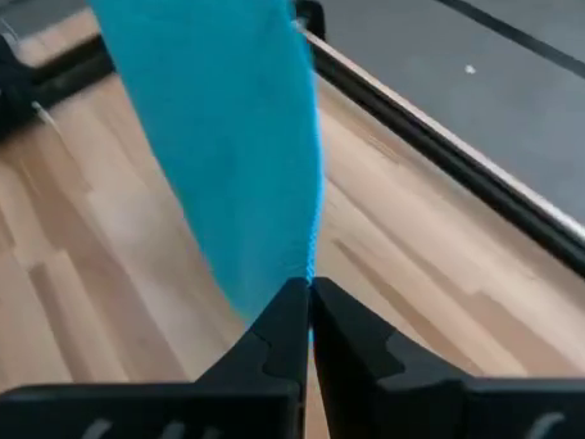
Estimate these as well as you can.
Q1. Is the spot at pixel x=432, y=286 or the spot at pixel x=558, y=78 the nearer one? Answer in a sentence.
A1. For the spot at pixel x=432, y=286 versus the spot at pixel x=558, y=78, closer to the camera is the spot at pixel x=432, y=286.

Q2. Report the depth value at the spot at pixel x=78, y=179. Measure in m. Answer in a sentence.
A2. The spot at pixel x=78, y=179 appears at a camera distance of 0.478 m.

Q3. Which one is less deep in the scene, the spot at pixel x=481, y=272 or the spot at pixel x=89, y=14? Answer in a sentence.
A3. Looking at the spot at pixel x=481, y=272 and the spot at pixel x=89, y=14, the camera sits closer to the spot at pixel x=481, y=272.

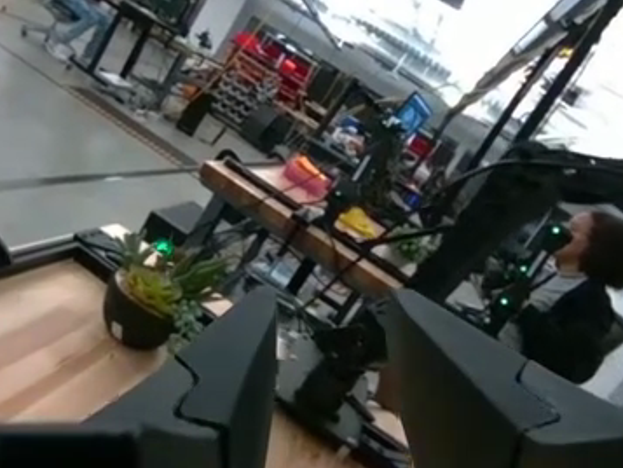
Q4. Is the spot at pixel x=98, y=140 or the spot at pixel x=194, y=68 the nearer one? Answer in a sentence.
A4. For the spot at pixel x=98, y=140 versus the spot at pixel x=194, y=68, closer to the camera is the spot at pixel x=98, y=140.

Q5. Report the depth value at the spot at pixel x=622, y=81. Measure in m. Answer in a sentence.
A5. The spot at pixel x=622, y=81 appears at a camera distance of 4.330 m.

Q6. Which one is less deep in the scene, the spot at pixel x=35, y=21 or the spot at pixel x=287, y=219? Answer in a sentence.
A6. Looking at the spot at pixel x=35, y=21 and the spot at pixel x=287, y=219, the camera sits closer to the spot at pixel x=287, y=219.

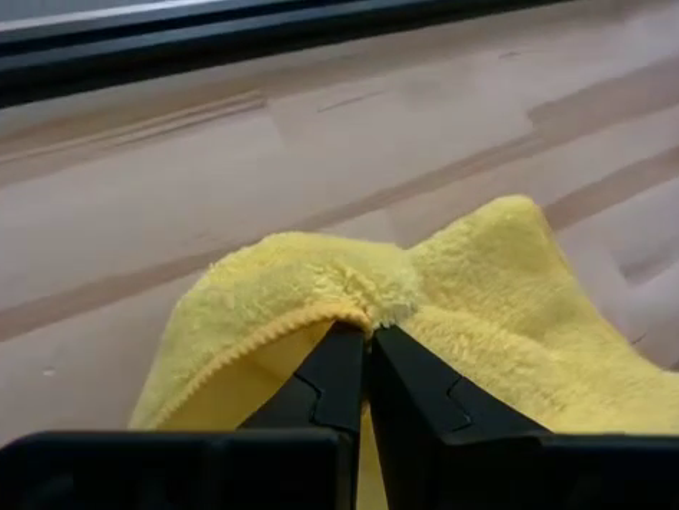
Q7. Is the spot at pixel x=280, y=414 or the spot at pixel x=628, y=249 the nearer one? Answer in a sentence.
A7. For the spot at pixel x=280, y=414 versus the spot at pixel x=628, y=249, closer to the camera is the spot at pixel x=280, y=414.

Q8. Report the depth value at the spot at pixel x=89, y=72. Measure in m. Answer in a sentence.
A8. The spot at pixel x=89, y=72 appears at a camera distance of 0.197 m.

Q9. Which one is less deep in the scene, the spot at pixel x=114, y=298 or the spot at pixel x=465, y=140? Answer in a sentence.
A9. Looking at the spot at pixel x=114, y=298 and the spot at pixel x=465, y=140, the camera sits closer to the spot at pixel x=114, y=298.

